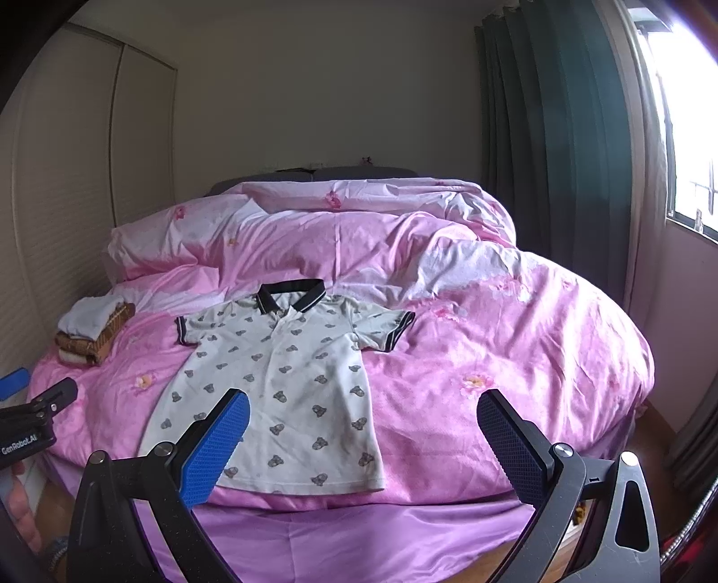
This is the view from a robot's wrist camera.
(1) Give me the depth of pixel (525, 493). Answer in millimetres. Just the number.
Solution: 62
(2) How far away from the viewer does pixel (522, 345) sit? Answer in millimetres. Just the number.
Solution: 508
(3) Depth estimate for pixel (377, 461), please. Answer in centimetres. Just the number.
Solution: 32.5
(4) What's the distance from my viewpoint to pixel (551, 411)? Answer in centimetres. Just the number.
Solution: 37.1
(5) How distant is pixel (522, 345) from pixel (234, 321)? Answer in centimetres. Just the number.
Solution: 63.0
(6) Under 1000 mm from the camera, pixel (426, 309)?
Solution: yes
